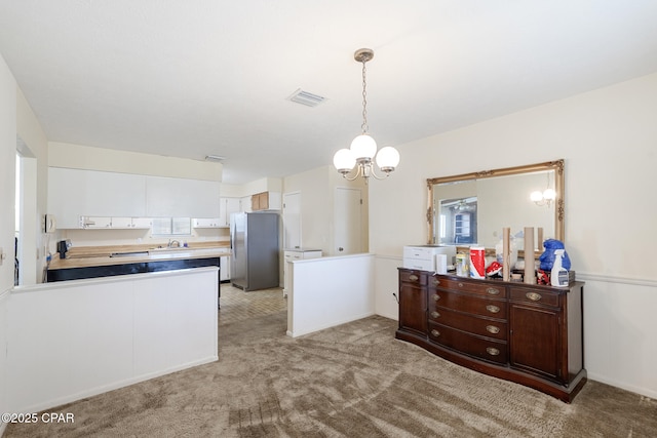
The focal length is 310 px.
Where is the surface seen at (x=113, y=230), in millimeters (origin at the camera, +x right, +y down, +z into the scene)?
(-3893, 204, 5535)

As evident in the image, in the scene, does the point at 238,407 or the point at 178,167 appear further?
the point at 178,167

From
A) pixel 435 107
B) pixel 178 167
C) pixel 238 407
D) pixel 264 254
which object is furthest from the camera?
pixel 264 254

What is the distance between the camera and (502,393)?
2.43 m

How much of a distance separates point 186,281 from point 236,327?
54.8 inches

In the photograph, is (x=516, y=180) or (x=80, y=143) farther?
(x=80, y=143)

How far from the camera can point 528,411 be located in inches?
86.2

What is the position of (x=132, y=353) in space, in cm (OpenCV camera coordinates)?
(-168, 115, 262)

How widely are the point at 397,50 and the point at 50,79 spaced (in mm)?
2674

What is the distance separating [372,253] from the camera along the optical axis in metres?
4.61

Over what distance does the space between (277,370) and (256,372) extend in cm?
19

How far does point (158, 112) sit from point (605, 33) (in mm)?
3622

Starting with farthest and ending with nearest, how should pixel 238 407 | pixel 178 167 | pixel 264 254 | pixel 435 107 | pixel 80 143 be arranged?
1. pixel 264 254
2. pixel 178 167
3. pixel 80 143
4. pixel 435 107
5. pixel 238 407

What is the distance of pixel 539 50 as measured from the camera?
6.70ft

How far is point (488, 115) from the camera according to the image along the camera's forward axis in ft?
10.4

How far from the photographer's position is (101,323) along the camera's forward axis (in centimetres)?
250

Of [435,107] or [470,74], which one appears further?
[435,107]

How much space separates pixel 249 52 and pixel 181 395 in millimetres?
2620

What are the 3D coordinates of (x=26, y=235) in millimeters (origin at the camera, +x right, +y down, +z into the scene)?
(-3094, 168, 3129)

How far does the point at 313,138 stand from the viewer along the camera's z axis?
13.2ft

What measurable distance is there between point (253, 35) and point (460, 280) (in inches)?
106

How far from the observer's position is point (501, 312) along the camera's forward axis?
269 cm

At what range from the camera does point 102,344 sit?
2.50 meters
